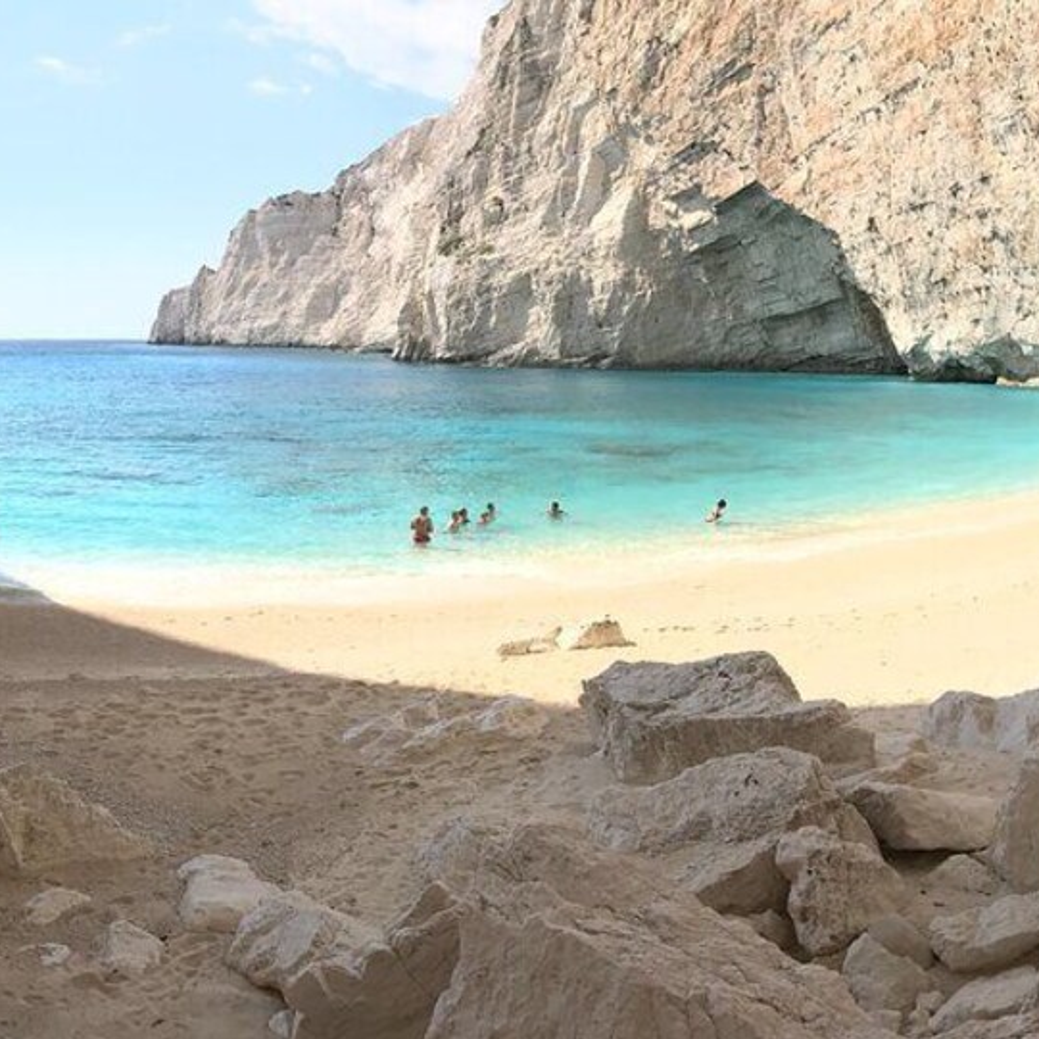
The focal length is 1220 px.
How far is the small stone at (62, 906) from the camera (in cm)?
473.4
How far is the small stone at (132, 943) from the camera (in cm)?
443.4
